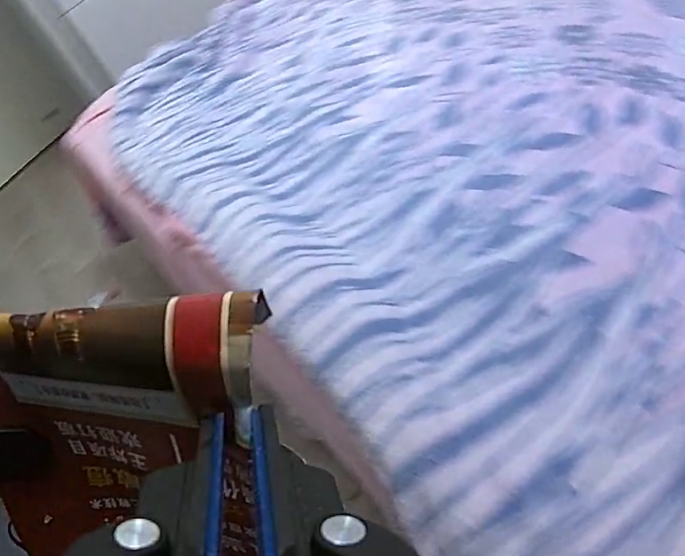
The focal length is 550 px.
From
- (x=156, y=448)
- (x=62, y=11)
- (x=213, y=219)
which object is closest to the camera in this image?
(x=156, y=448)

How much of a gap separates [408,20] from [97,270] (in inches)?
48.59

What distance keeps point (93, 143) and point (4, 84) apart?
68.13 inches

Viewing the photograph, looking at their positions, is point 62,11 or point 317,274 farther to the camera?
point 62,11

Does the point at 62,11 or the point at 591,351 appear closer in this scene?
the point at 591,351

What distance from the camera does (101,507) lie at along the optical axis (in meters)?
0.143

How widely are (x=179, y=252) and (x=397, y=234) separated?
1.080ft

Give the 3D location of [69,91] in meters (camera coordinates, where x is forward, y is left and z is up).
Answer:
(2.503, 1.406, 1.022)

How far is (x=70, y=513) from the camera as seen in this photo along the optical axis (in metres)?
0.145

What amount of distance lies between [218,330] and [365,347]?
35.5 cm

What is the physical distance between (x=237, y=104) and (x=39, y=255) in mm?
1342

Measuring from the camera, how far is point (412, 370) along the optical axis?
0.442 meters

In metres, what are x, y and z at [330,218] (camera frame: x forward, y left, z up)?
(0.645, 0.014, 0.070)

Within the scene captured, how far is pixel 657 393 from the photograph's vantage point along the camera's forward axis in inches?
15.11

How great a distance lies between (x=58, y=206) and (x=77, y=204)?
0.143 metres

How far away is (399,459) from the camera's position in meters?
0.400

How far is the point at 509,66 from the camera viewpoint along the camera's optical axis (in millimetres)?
755

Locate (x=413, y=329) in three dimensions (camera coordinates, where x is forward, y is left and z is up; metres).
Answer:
(0.488, -0.065, -0.046)

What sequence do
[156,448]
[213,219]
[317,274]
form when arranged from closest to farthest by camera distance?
[156,448]
[317,274]
[213,219]

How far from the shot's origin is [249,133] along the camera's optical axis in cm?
84.4

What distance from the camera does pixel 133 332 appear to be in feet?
0.385

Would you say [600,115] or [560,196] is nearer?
[560,196]

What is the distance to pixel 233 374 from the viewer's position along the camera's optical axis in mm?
112
